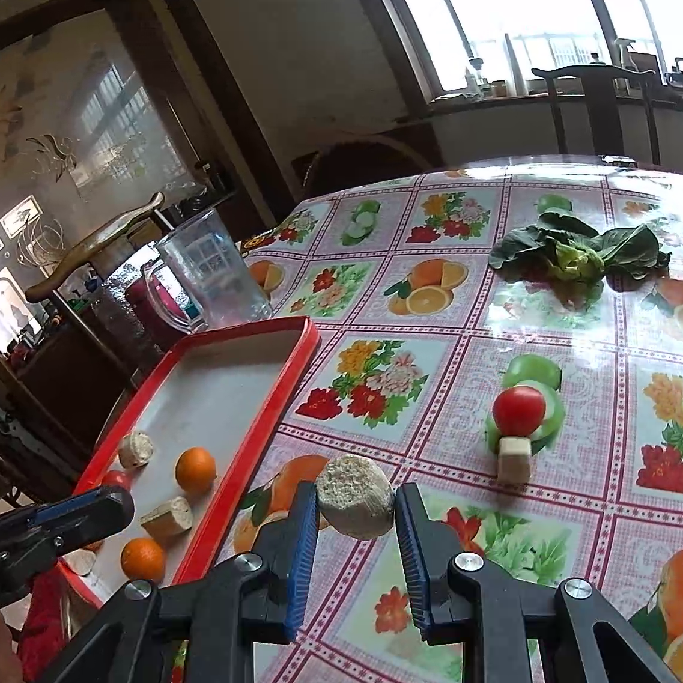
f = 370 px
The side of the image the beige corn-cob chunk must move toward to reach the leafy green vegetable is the right.
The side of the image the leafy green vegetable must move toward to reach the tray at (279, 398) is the left.
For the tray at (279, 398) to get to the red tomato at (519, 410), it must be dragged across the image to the right.
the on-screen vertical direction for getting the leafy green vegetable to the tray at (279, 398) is down
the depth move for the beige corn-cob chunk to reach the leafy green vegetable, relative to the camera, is farther
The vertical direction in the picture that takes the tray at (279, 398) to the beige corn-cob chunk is down.
